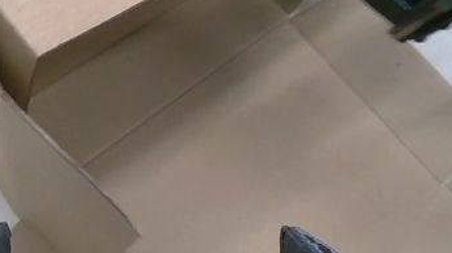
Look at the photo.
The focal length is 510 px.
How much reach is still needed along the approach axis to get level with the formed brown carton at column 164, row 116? 0.177 meters.
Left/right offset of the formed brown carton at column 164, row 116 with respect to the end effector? Right: 0.005 meters.
